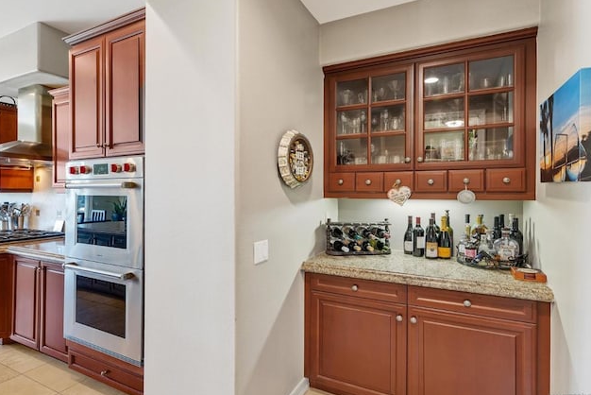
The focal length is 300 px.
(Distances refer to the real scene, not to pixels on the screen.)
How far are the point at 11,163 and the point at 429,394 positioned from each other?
436 cm

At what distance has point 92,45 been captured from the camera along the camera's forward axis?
2163 millimetres

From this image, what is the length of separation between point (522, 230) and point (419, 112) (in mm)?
1101

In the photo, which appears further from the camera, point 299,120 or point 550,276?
point 299,120

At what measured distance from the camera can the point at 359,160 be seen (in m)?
2.40

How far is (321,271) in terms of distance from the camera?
2.09 metres

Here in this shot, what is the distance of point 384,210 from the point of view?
2.55 meters

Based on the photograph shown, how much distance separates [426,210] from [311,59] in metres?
1.47

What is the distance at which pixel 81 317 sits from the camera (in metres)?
2.17

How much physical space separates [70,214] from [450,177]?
8.96ft

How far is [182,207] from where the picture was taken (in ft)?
5.45

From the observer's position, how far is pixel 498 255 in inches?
76.1

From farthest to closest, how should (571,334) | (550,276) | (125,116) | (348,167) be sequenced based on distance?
(348,167) > (125,116) > (550,276) > (571,334)

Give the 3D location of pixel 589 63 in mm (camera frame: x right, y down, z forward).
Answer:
(1061, -482, 1086)

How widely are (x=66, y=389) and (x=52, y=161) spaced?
2.29 m

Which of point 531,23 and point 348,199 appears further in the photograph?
point 348,199

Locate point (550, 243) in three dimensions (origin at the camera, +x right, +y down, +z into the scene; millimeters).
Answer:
(1341, 240, 1577)

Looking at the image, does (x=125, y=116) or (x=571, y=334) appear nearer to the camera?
(x=571, y=334)

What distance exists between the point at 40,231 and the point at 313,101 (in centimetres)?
360

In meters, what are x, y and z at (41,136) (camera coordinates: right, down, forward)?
(-2.66, -0.64, 3.18)

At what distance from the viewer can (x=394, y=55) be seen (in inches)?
85.8

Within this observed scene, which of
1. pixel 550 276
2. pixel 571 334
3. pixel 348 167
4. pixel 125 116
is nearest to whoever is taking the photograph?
pixel 571 334

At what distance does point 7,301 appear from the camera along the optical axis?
2787 millimetres
